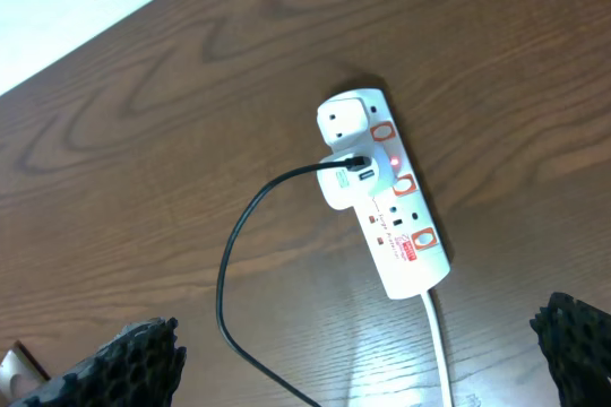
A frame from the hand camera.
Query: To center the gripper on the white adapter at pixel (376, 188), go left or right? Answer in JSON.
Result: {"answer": "right"}
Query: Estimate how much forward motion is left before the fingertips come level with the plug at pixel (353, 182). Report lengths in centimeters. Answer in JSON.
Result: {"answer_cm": 23}
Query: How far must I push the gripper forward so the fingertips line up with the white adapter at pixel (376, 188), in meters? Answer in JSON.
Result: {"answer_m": 0.23}
